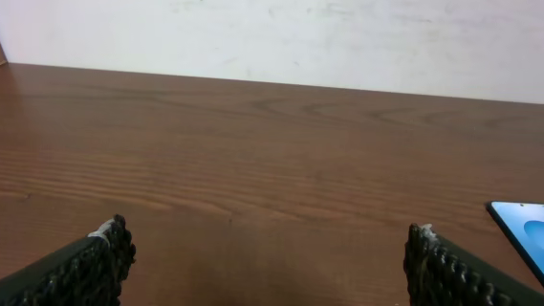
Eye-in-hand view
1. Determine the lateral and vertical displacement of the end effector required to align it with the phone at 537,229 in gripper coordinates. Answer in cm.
27.6 centimetres right / 15.6 centimetres down.
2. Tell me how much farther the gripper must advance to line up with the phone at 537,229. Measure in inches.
6.8 inches.
